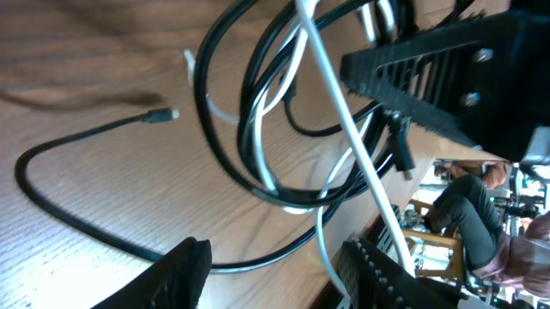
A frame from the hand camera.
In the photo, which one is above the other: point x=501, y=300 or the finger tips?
the finger tips
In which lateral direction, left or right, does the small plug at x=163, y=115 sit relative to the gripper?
left
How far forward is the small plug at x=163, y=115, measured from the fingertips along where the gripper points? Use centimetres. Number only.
16.0
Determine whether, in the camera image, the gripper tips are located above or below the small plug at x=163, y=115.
below
